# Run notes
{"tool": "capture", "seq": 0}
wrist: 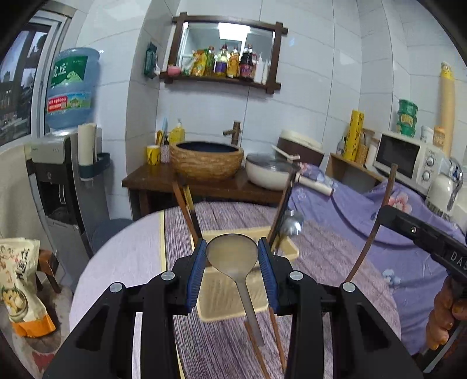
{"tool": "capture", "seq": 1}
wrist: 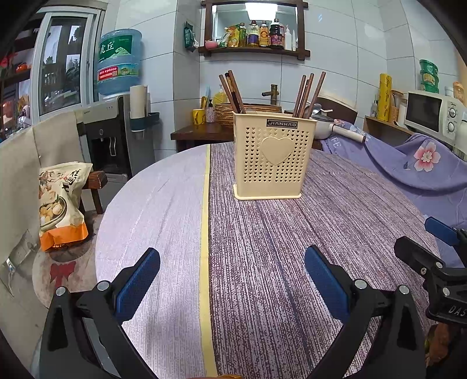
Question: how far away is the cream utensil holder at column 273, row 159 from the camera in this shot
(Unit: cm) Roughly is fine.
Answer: 29

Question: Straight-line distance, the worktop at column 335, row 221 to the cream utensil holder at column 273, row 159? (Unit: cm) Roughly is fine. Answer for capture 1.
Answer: 15

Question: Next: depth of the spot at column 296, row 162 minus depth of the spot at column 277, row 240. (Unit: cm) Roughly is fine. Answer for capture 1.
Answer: 6

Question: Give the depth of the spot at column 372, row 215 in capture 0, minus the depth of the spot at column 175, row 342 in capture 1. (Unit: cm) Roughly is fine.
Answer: 55

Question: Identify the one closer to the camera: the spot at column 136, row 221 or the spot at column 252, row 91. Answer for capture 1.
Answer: spot at column 136, row 221

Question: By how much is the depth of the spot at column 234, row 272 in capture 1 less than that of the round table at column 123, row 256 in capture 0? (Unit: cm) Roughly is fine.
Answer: 15

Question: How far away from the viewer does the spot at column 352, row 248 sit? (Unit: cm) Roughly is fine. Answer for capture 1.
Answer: 22

